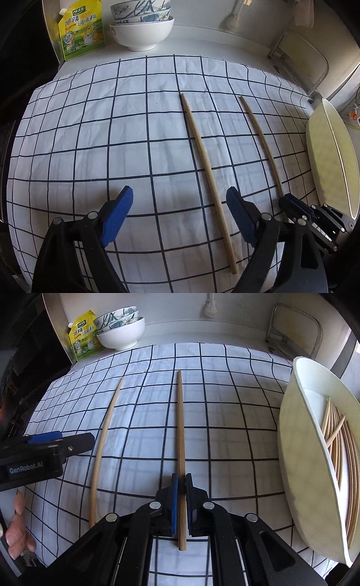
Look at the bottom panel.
The spot at pixel (232,435) is at a depth of 14.6 cm.
The loose chopstick at (100,446) is at a depth of 14.8 cm.
The spot at pixel (280,420) is at a depth of 11.9 cm.
The spot at pixel (86,410) is at a depth of 18.4 cm.
The spot at pixel (124,491) is at a depth of 12.6 cm.
